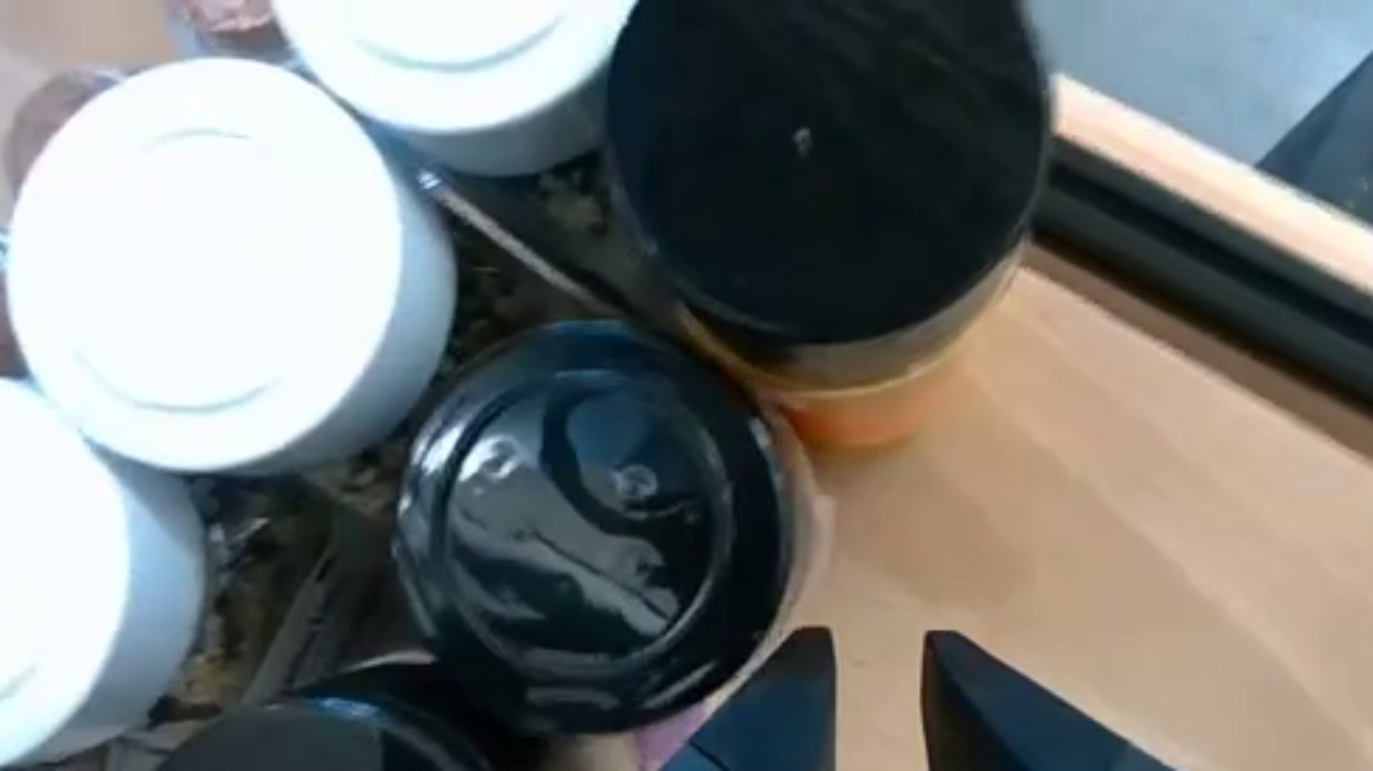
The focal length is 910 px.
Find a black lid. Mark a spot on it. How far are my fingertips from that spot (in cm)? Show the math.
Where the fingertips would meet: at (879, 662), depth ~ 10.9 cm
Black lid: at (603, 550), depth ~ 9.1 cm
Forward = object depth - fingertip depth = 9.1 - 10.9 = -1.8 cm
Right of the fingertips ~ -2.9 cm
Down from the fingertips ~ -1.4 cm
Distance = sqrt(forward**2 + right**2 + down**2) = sqrt((-1.8)**2 + (-2.9)**2 + (-1.4)**2) = 3.7 cm
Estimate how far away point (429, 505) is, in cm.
9.3
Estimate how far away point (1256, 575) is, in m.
0.18
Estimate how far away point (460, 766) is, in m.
0.09
